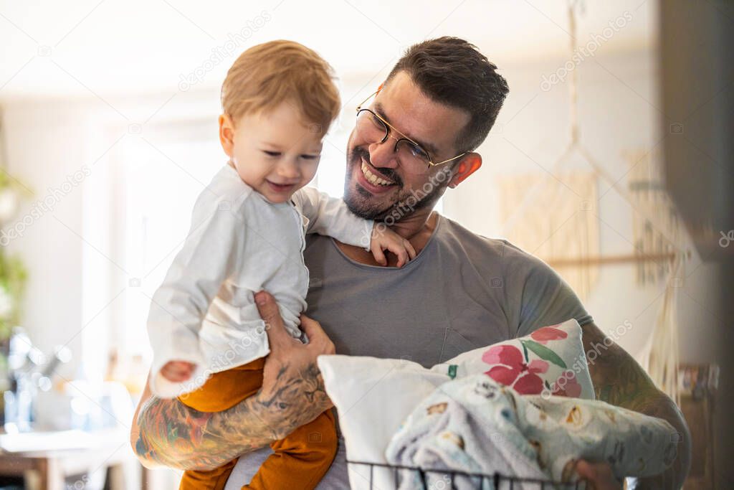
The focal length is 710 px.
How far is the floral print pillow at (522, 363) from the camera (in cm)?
84.0
